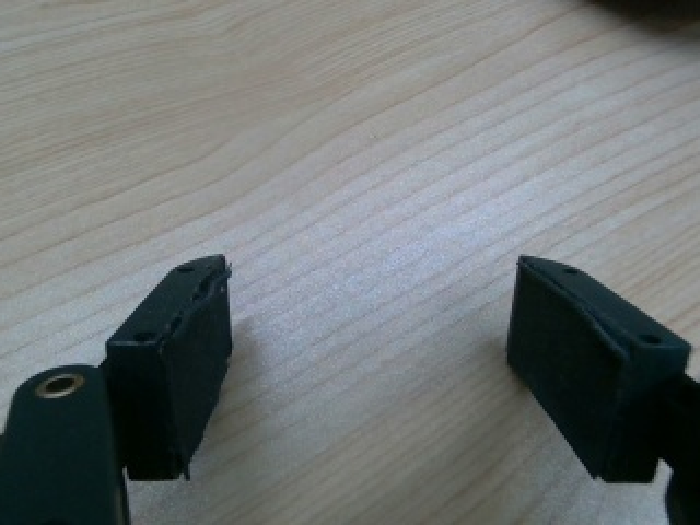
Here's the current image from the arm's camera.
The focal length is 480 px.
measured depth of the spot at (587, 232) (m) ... 0.126
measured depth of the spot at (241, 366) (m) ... 0.104
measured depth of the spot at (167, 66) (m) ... 0.153
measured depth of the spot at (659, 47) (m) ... 0.166
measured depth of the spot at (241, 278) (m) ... 0.115
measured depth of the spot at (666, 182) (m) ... 0.136
